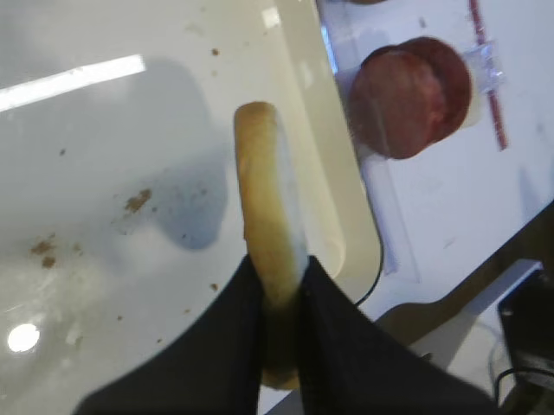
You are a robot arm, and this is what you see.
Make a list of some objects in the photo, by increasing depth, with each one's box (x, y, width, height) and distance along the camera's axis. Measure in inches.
1. cream plastic tray: [0, 0, 381, 415], 8.1 in
2. red round sausage slice: [396, 37, 76, 107], 9.2 in
3. red round sausage slice: [349, 50, 98, 109], 9.5 in
4. clear plastic package: [317, 0, 187, 282], 9.7 in

